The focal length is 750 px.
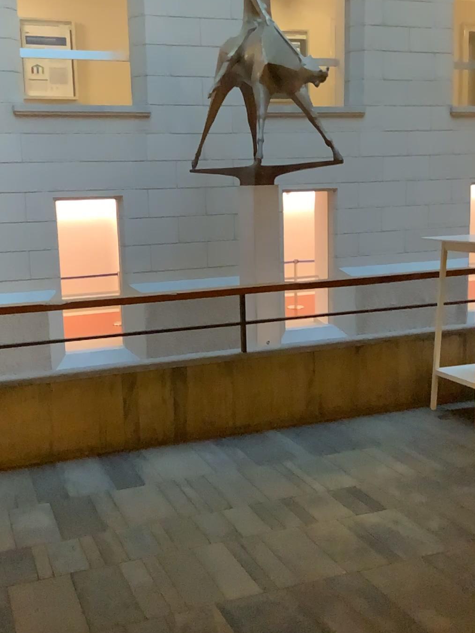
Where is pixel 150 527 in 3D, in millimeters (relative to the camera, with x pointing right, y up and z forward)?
(-402, -974, 3448)

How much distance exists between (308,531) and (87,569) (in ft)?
3.25

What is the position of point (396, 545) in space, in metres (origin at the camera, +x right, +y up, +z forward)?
(0.68, -0.98, 3.23)

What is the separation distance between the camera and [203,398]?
4706 millimetres

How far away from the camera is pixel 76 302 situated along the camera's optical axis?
447 centimetres

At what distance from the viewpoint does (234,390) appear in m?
4.79

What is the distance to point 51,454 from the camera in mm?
4371

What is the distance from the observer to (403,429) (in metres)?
4.77

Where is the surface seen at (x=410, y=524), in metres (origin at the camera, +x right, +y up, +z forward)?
(0.78, -0.94, 3.43)

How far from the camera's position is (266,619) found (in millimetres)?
2706

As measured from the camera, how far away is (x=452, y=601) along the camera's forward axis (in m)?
2.79

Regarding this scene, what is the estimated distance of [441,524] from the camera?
3420mm

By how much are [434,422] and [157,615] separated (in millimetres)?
2697

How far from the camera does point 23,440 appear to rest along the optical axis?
4.30 metres
